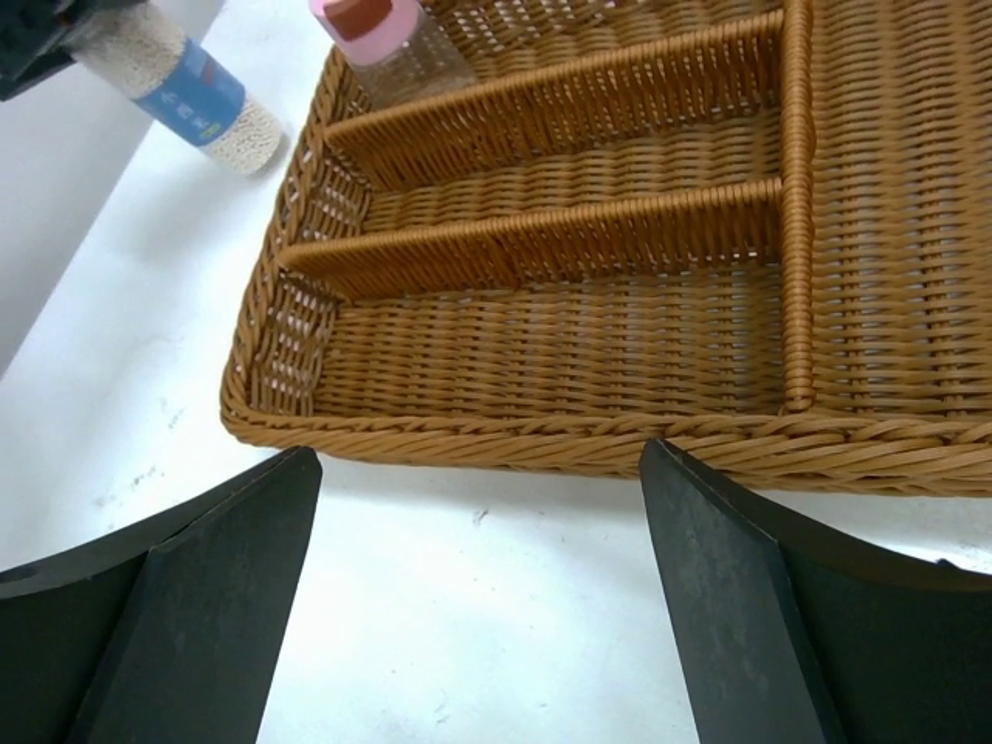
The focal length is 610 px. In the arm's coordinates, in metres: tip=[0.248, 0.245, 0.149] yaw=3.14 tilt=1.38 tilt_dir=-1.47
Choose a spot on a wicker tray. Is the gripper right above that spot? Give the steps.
Wicker tray: at (555, 375)
Where the gripper would land: (630, 551)
Error right in the image ≈ -0.024 m
Error up in the image ≈ 0.082 m
Image right, in the arm's axes = (cos(yaw), sin(yaw)) = (cos(3.14), sin(3.14)) = (-1.000, 0.002)
Image up, in the arm's axes = (-sin(yaw), cos(yaw)) = (-0.002, -1.000)
Move = error right * image right + error up * image up = -0.024 * (-1.000, 0.002) + 0.082 * (-0.002, -1.000) = (0.024, -0.082) m
New position = tip + move = (0.248, 0.245) + (0.024, -0.082) = (0.272, 0.163) m
Length of the move = sqrt(0.024^2 + (-0.082)^2) = 0.085 m
Lined up (within 0.02 m)? 0.085 >= 0.02, so no
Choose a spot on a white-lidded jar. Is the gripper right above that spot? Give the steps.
White-lidded jar: at (132, 45)
Where the gripper would land: (630, 551)
Error right in the image ≈ -0.245 m
Error up in the image ≈ 0.314 m
Image right, in the arm's axes = (cos(yaw), sin(yaw)) = (cos(3.14), sin(3.14)) = (-1.000, 0.002)
Image up, in the arm's axes = (-sin(yaw), cos(yaw)) = (-0.002, -1.000)
Move = error right * image right + error up * image up = -0.245 * (-1.000, 0.002) + 0.314 * (-0.002, -1.000) = (0.244, -0.314) m
New position = tip + move = (0.248, 0.245) + (0.244, -0.314) = (0.492, -0.069) m
Length of the move = sqrt(0.244^2 + (-0.314)^2) = 0.398 m
Lined up (within 0.02 m)? 0.398 >= 0.02, so no
